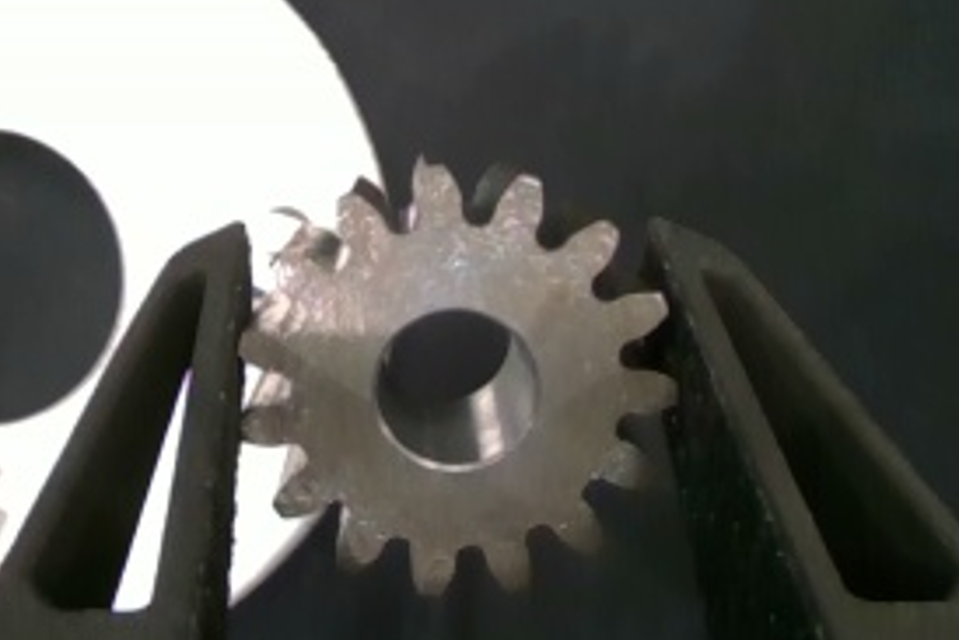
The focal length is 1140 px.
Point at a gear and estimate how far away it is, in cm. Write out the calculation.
Pixel: (449, 466)
Edges: (373, 562), (538, 184)
Span in pixels = sqrt((538 - 373)^2 + (562 - 184)^2) = 412 px
Real span: about 4.0 cm
Distance = focal length * real span / span in pixels = 1140 * 4.0 / 412 = 11.1 cm
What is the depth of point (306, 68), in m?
0.192
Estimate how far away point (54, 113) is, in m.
0.196
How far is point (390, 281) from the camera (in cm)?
10.7
